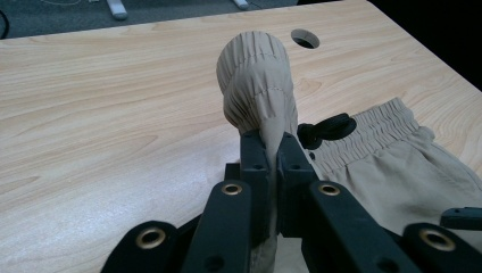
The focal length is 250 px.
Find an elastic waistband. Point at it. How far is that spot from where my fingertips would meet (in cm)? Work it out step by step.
Where the fingertips would meet: at (262, 153), depth ≈ 11.4 cm
Elastic waistband: at (387, 123), depth ≈ 31.7 cm
Ahead = object depth − fingertip depth = 31.7 − 11.4 = 20.3 cm
Right of the fingertips ≈ 17.9 cm
Down from the fingertips ≈ -2.5 cm
Distance = √(ahead² + right² + down²) = √(20.3² + 17.9² + (-2.5)²) = 27.2 cm
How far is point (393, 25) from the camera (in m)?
0.494
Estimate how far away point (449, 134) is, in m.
0.344
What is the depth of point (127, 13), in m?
1.327
